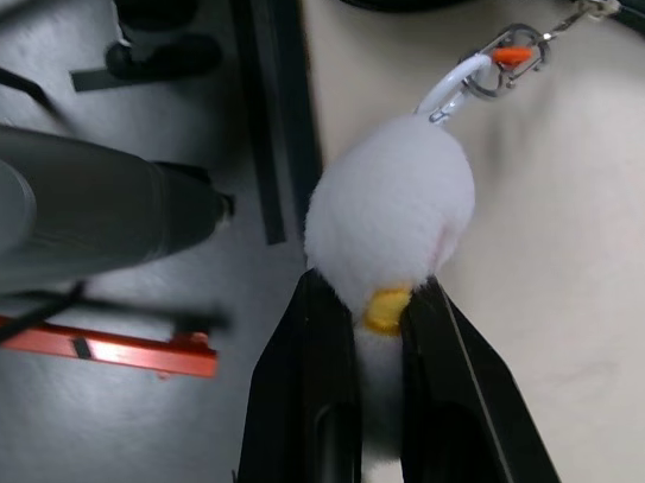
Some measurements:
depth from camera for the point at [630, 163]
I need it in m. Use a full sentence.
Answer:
The point at [630, 163] appears at a camera distance of 0.177 m.
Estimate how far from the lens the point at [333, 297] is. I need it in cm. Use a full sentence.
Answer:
The point at [333, 297] sits 7.4 cm from the camera.
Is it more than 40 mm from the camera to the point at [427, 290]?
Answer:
yes
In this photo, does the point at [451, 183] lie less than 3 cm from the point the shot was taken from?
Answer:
no
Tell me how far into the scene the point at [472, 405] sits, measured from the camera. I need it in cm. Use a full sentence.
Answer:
Measured from the camera, the point at [472, 405] is 6.1 cm away.
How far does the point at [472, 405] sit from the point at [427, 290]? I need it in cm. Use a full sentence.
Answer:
The point at [427, 290] and the point at [472, 405] sit about 1.9 cm from each other.
